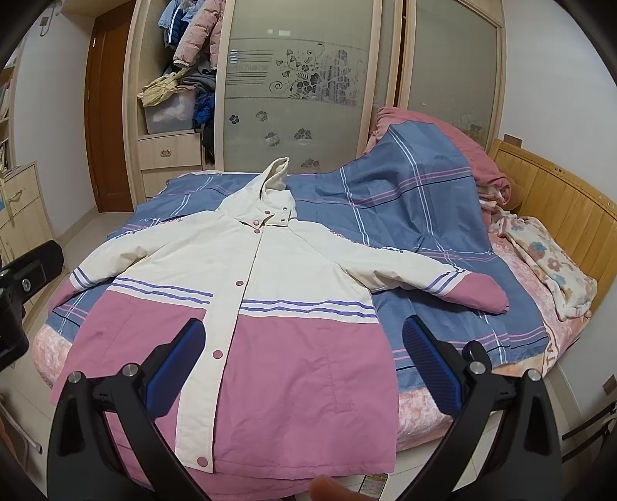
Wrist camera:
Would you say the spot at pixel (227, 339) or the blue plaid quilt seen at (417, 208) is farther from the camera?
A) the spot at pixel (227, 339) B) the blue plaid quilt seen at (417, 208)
B) the blue plaid quilt seen at (417, 208)
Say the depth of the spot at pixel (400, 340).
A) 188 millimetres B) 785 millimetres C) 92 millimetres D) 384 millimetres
D) 384 millimetres
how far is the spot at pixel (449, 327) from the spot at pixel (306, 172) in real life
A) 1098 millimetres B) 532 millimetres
A) 1098 millimetres
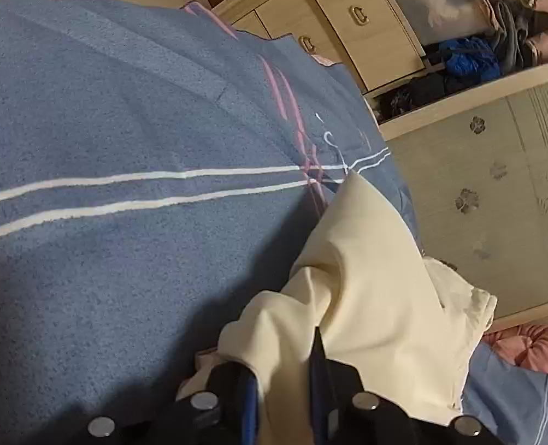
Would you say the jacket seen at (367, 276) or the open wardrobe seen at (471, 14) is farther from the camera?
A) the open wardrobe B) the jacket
A) the open wardrobe
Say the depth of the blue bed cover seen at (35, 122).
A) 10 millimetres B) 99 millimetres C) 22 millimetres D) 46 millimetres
B) 99 millimetres
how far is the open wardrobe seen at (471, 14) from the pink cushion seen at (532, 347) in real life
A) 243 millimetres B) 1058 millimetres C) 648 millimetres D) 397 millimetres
B) 1058 millimetres
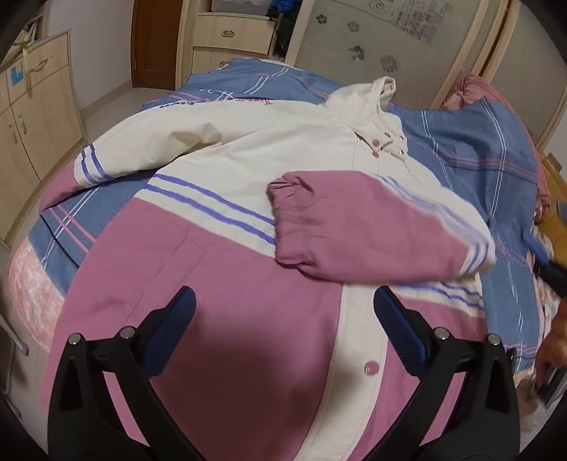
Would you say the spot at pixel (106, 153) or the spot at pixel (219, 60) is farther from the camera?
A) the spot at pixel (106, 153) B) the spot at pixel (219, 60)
B) the spot at pixel (219, 60)
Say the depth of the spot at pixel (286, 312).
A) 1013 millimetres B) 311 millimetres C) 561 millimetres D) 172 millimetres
D) 172 millimetres
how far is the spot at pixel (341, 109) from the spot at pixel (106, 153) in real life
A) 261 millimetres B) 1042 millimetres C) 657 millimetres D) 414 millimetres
D) 414 millimetres
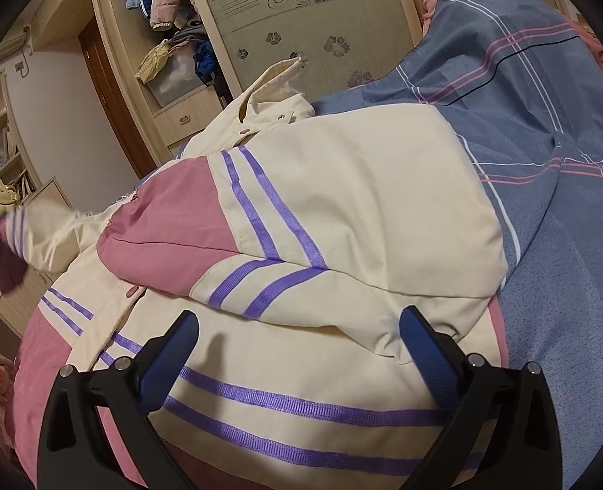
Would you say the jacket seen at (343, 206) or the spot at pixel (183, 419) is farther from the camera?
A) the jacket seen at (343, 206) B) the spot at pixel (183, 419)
A) the jacket seen at (343, 206)
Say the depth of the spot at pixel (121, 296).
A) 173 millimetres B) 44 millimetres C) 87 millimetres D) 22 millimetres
A) 173 millimetres
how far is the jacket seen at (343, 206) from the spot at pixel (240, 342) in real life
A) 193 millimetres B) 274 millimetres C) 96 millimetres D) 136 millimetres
C) 96 millimetres
